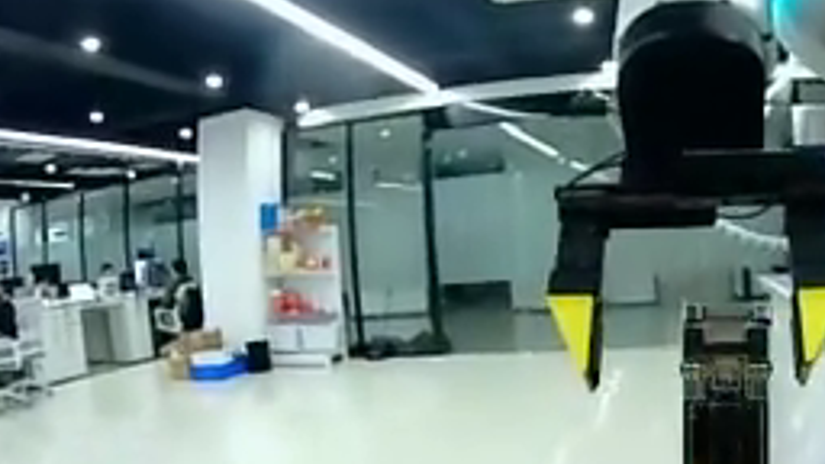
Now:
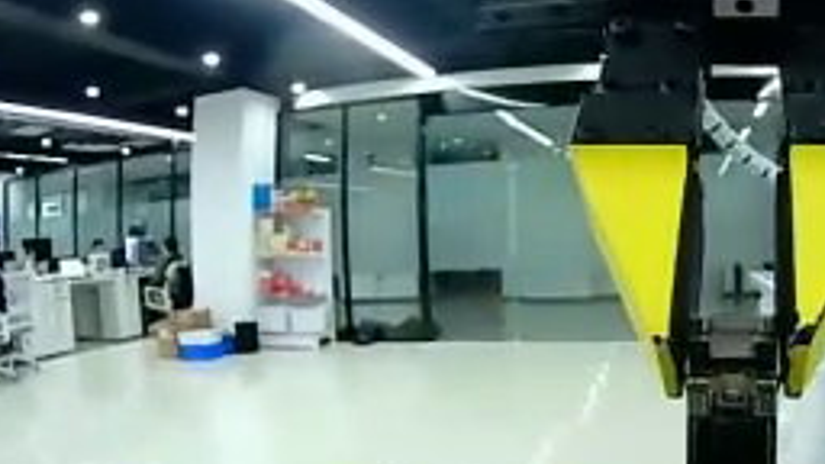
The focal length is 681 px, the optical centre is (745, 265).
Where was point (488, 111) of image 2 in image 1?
[492, 123]
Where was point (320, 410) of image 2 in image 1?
[335, 427]
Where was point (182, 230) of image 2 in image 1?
[190, 251]
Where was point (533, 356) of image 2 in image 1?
[544, 365]
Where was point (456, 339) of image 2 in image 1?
[467, 352]
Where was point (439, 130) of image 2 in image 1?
[444, 144]
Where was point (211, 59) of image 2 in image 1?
[213, 81]
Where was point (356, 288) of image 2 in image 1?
[366, 304]
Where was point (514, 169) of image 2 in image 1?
[519, 179]
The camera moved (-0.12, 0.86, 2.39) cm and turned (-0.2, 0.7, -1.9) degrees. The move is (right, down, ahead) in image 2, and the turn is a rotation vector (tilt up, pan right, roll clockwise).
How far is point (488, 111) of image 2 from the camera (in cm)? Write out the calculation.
Match in image 1: (492, 123)
Lens distortion: too large to triangulate
Depth by eye ≈ 547.2 cm
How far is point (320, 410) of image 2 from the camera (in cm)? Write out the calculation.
Match in image 1: (335, 427)
Lens distortion: too large to triangulate
Depth by eye ≈ 332.2 cm
